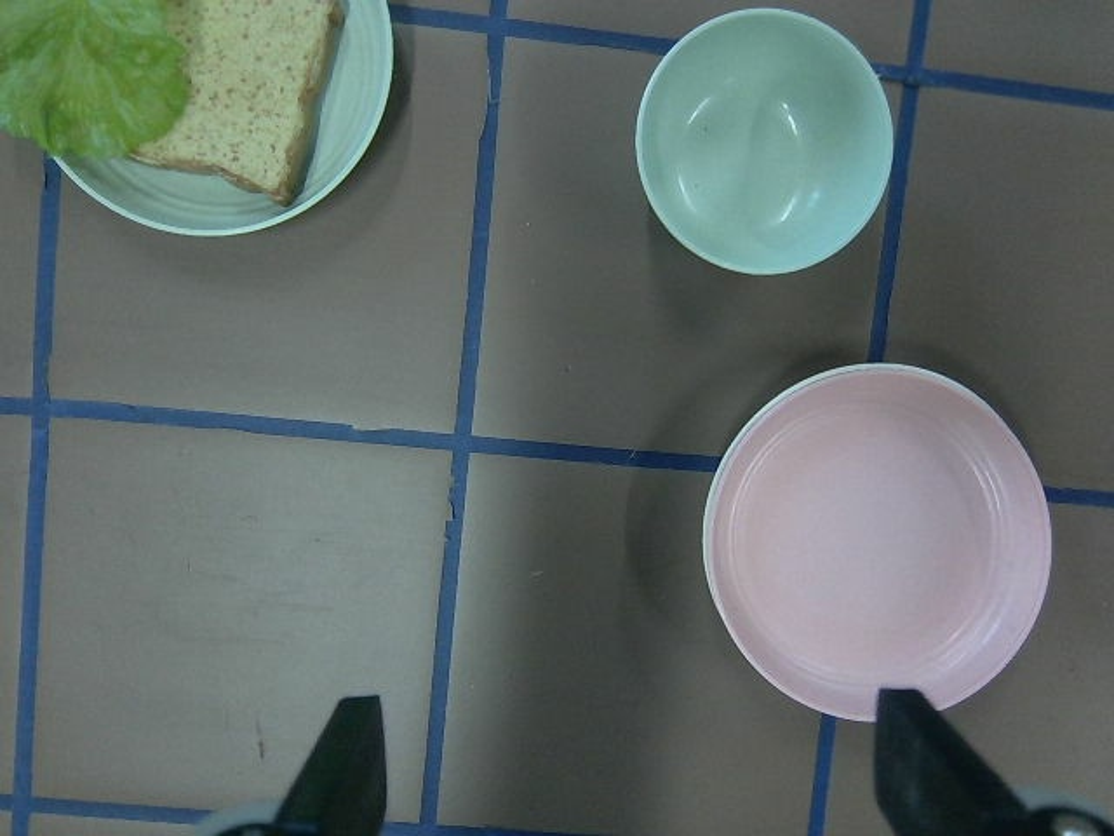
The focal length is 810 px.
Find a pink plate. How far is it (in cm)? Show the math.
Location: (879, 542)
Opposite edges: (705, 571), (1047, 510)
Apparent span = √((1047 − 705)² + (571 − 510)²) = 347 px
Physical span ≈ 20.5 cm
Depth = focal length × physical span / apparent span = 810 × 20.5 / 347 = 47.9 cm
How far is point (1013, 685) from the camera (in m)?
0.509
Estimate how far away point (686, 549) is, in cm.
49.1
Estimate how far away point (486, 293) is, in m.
0.472
